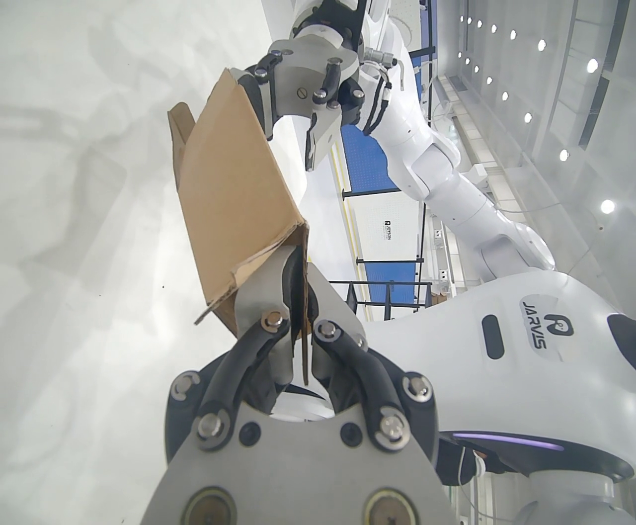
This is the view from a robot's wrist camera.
Q1. How far does the camera sit from the point at (338, 381), in millimetres? A rough figure will do.
A1. 82 millimetres

Q2. What's the z-distance of the point at (197, 329) from the camera, in millimetres? A rough figure will do.
A2. 336 millimetres

Q3. Find the distance between the point at (169, 435) and the point at (440, 88). In millimetres, please. A rough figure will do.
A3. 7259 millimetres

Q4. Can you estimate how far the point at (234, 407) is from the point at (526, 193), in millimetres? A rough figure will do.
A4. 5730 millimetres

Q5. How distant is the point at (197, 329) from the point at (55, 237), in millimetres? A rough figure will do.
A5. 198 millimetres

